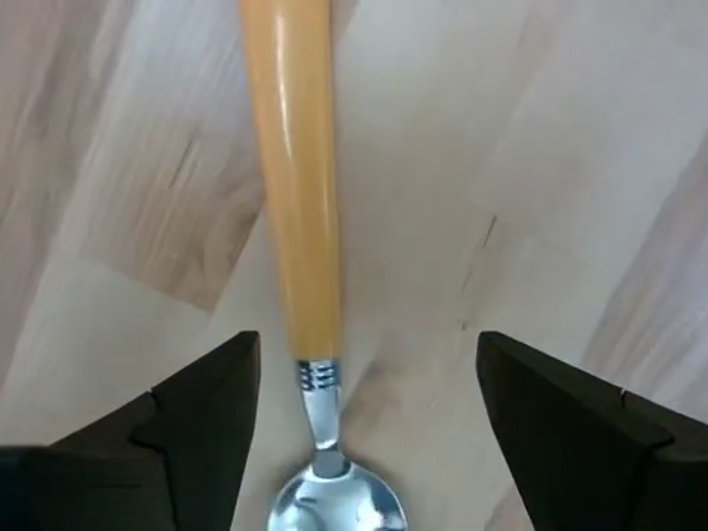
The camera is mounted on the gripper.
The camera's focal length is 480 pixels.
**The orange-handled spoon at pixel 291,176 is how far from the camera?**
10.9 cm

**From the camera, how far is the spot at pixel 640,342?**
13.5 cm

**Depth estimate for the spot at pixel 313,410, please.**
12.8 cm

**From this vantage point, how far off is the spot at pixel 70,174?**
11.2 cm

